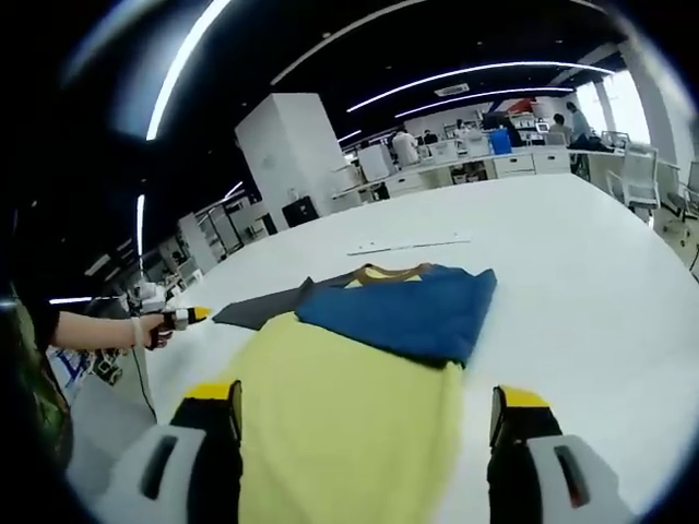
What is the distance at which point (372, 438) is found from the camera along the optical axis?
0.509ft

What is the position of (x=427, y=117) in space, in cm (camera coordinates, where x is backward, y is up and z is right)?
(-512.0, 453.9, 179.5)

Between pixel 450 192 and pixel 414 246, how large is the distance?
1.578ft

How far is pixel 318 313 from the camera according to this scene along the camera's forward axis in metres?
0.351

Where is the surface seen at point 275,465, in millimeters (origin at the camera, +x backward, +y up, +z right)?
(-147, -170, -80)

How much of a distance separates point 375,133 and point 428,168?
443.3 cm

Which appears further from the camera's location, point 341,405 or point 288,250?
point 288,250

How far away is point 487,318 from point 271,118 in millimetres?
3341

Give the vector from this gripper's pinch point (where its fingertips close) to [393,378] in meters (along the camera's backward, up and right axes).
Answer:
(-0.077, -0.040, 0.018)

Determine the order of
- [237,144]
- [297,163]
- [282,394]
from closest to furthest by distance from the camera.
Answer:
[282,394] → [297,163] → [237,144]

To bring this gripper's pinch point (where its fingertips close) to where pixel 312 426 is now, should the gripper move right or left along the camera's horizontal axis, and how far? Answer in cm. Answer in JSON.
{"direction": "left", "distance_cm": 5.9}

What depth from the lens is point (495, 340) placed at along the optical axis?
19.5 centimetres

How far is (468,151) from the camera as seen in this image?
186.9 centimetres

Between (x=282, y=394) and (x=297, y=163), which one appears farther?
(x=297, y=163)

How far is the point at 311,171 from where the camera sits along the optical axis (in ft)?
8.916

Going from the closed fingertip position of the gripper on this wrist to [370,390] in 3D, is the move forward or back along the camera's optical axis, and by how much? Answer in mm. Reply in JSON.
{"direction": "forward", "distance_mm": 74}

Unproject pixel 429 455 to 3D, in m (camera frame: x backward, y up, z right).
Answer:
(-0.125, -0.128, 0.048)

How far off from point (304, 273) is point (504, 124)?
19.340ft

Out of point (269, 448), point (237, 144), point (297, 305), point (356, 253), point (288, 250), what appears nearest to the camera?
point (269, 448)

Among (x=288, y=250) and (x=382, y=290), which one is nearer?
(x=382, y=290)

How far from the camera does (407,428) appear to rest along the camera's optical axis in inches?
6.02

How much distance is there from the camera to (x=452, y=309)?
24.1 centimetres

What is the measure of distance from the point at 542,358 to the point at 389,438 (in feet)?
0.489

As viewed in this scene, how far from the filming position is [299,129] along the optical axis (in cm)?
253.6

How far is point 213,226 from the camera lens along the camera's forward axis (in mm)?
5297

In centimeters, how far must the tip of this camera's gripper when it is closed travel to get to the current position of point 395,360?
10.3

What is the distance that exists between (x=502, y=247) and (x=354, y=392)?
32.0 cm
